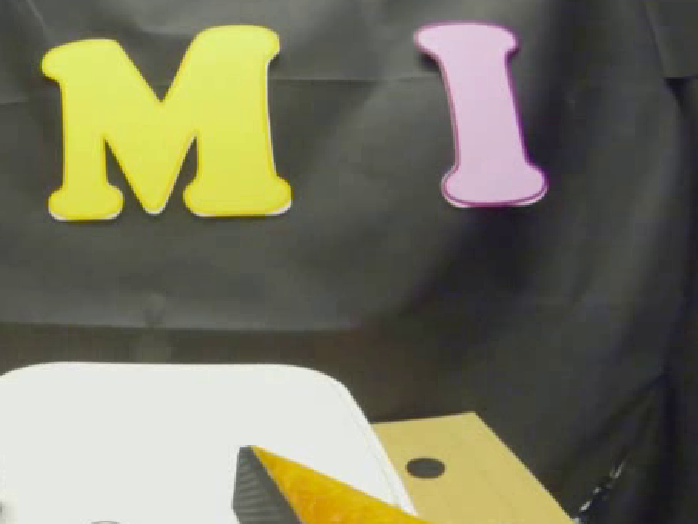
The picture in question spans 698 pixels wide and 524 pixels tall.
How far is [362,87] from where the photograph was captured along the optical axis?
660 millimetres

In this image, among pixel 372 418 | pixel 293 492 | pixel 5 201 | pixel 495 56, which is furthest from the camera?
pixel 372 418

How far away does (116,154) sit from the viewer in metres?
0.62

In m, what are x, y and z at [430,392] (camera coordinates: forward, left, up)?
(0.760, -0.144, -0.224)

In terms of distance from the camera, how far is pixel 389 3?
0.66 meters

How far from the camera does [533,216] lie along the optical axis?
712 mm

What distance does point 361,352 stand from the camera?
0.71 metres

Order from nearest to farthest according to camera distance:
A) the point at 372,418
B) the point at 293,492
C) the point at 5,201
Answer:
the point at 293,492, the point at 5,201, the point at 372,418

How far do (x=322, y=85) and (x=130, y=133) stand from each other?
28.6cm

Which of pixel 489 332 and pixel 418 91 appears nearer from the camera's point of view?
pixel 418 91

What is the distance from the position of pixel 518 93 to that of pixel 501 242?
24.4cm

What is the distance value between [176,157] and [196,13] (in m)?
0.25

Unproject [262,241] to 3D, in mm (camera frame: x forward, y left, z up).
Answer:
(668, 118, 32)

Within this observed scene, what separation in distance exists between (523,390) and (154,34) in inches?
33.38

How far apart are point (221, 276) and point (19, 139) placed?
38.9cm

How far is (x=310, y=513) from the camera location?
0.380 feet

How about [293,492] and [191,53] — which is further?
[191,53]

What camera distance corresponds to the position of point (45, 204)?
0.61 meters

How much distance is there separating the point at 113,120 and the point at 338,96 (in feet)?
1.06

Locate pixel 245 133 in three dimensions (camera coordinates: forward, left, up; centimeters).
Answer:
(64.5, 13.3, 19.9)

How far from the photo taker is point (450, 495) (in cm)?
57.2

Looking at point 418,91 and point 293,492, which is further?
point 418,91

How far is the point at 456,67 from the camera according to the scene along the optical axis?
0.66 meters
